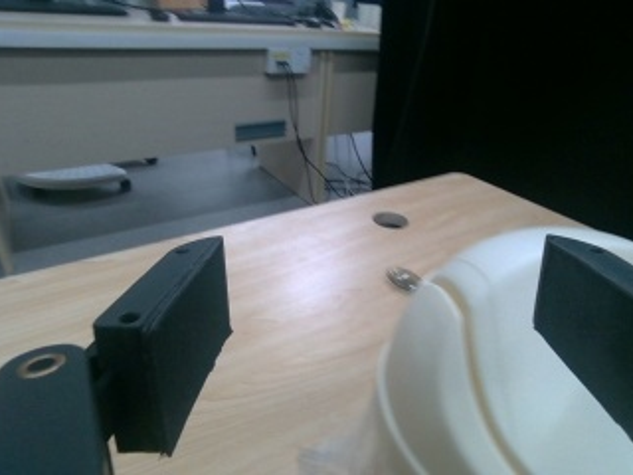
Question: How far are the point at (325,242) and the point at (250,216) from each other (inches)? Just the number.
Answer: 51.8

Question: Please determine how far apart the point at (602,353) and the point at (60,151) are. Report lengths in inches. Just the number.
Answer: 60.5

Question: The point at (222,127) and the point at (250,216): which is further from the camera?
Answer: point at (250,216)

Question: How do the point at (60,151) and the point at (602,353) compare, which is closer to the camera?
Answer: point at (602,353)

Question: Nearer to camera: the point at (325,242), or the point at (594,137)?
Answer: point at (325,242)

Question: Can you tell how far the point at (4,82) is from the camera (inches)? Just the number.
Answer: 46.9

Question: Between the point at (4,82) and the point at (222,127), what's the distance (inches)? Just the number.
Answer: 24.4

